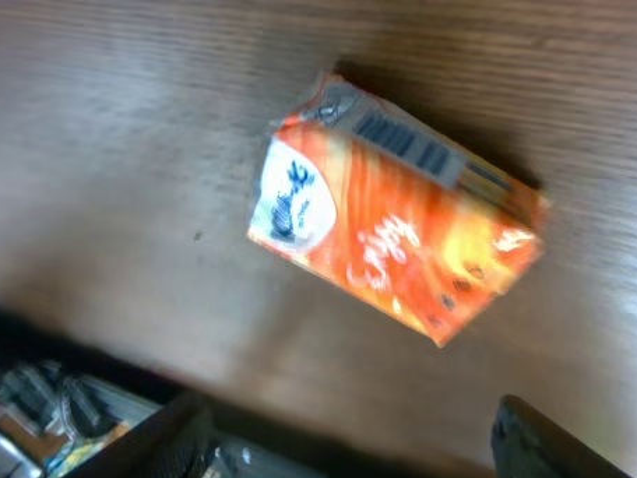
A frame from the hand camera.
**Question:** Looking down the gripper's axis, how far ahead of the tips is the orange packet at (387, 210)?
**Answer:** 4.4 cm

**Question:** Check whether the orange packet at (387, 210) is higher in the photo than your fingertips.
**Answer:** yes

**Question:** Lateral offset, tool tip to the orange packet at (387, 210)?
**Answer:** right: 1.0 cm

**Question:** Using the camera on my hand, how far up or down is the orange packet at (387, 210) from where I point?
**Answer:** up: 3.0 cm

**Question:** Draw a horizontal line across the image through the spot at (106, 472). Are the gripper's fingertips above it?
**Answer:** yes

